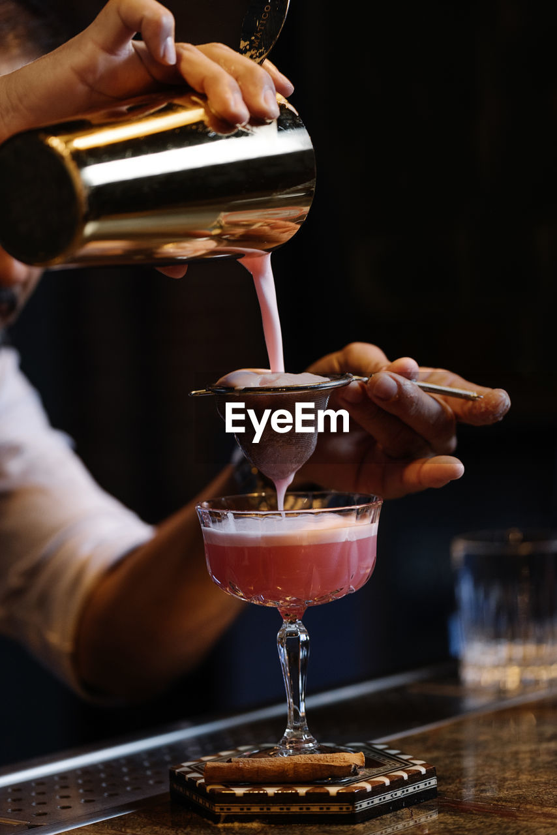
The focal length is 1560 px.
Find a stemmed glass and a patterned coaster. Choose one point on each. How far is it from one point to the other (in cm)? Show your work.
Stemmed glass: at (291, 571), depth ~ 83.0 cm
Patterned coaster: at (313, 798), depth ~ 79.2 cm
Difference across the image ~ 11.1 cm
Depth difference = 83.0 - 79.2 = 3.8 cm
Straight-line distance = sqrt(difference across the image**2 + depth difference**2) = sqrt(11.1**2 + 3.8**2) = 11.7 cm
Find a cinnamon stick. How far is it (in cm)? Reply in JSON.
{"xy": [284, 767], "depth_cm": 80.7}
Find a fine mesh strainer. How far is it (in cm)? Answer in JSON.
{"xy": [285, 398], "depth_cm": 84.3}
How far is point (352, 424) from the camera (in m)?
0.947
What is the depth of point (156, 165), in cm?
76.2
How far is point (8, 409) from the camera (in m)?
1.250
